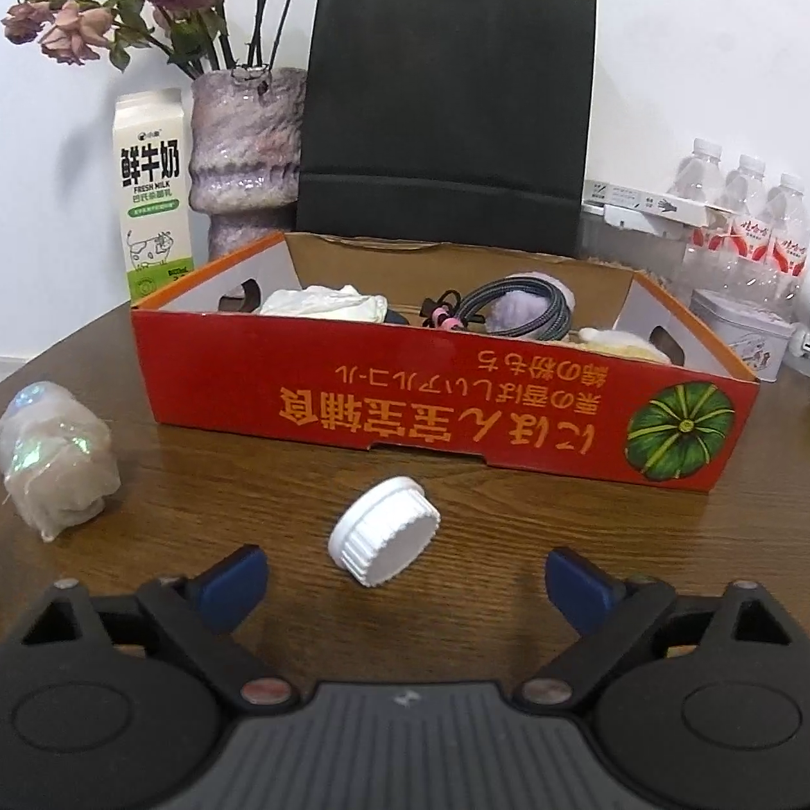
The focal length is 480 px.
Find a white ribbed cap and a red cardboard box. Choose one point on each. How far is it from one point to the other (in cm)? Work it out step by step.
White ribbed cap: at (384, 529), depth ≈ 15.2 cm
Red cardboard box: at (447, 402), depth ≈ 21.8 cm
Difference in the image plane ≈ 5.2 cm
Depth difference = 21.8 − 15.2 = 6.6 cm
Distance = √(difference in the image plane² + depth difference²) = √(5.2² + 6.6²) = 8.4 cm
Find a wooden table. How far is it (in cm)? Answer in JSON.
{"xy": [536, 527], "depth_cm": 20.4}
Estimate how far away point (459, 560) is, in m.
0.186
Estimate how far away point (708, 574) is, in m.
0.180
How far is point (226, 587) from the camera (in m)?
0.107
